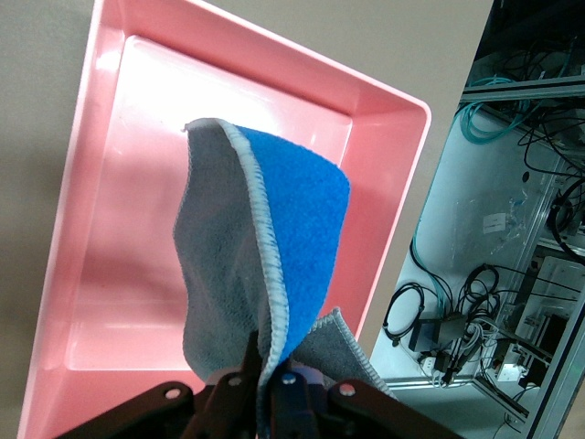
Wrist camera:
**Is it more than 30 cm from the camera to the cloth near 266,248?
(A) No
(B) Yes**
(A) No

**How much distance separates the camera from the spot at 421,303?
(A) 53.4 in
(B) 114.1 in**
(A) 53.4 in

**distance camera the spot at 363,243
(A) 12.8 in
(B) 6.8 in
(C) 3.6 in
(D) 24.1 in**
(A) 12.8 in

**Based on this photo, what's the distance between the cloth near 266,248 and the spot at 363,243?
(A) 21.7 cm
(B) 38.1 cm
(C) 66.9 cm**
(A) 21.7 cm

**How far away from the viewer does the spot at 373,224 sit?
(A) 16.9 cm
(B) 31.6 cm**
(B) 31.6 cm

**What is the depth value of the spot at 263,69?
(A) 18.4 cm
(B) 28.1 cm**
(B) 28.1 cm

